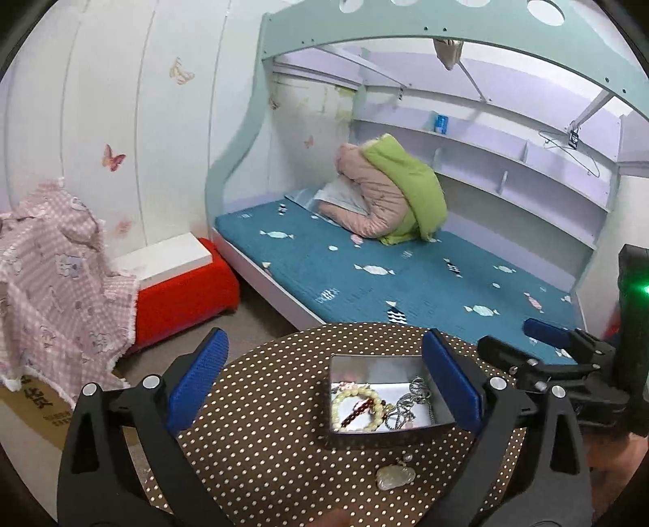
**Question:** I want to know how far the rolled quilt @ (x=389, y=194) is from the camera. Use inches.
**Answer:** Roughly 46.5 in.

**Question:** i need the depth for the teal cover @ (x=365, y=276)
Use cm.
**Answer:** The depth is 101.0 cm.

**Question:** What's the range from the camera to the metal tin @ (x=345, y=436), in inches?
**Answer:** It's about 7.3 in away.

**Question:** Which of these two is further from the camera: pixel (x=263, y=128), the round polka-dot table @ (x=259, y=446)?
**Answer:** Pixel (x=263, y=128) is more distant.

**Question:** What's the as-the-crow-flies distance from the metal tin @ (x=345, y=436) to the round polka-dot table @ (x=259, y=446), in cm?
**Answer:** 10.2 cm

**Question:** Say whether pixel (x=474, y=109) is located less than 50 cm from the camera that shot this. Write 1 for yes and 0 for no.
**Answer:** 0

